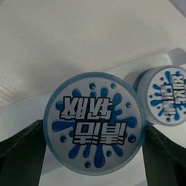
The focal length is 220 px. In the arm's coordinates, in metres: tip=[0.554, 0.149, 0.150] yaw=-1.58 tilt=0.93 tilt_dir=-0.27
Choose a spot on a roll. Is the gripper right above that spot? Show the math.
Roll: at (93, 123)
Going straight down, the gripper lands at: (94, 127)
Offset right in the image ~ -0.005 m
Offset up in the image ~ 0.004 m
Image right, in the arm's axes = (cos(yaw), sin(yaw)) = (cos(-1.58), sin(-1.58)) = (-0.009, -1.000)
Image up, in the arm's axes = (-sin(yaw), cos(yaw)) = (1.000, -0.009)
Move = offset right * image right + offset up * image up = -0.005 * (-0.009, -1.000) + 0.004 * (1.000, -0.009) = (0.004, 0.005) m
Goal = tip + move = (0.554, 0.149) + (0.004, 0.005) = (0.558, 0.154) m
Length of the move = sqrt(0.004**2 + 0.005**2) = 0.006 m
Lined up (within 0.02 m)? 0.006 < 0.02, so yes
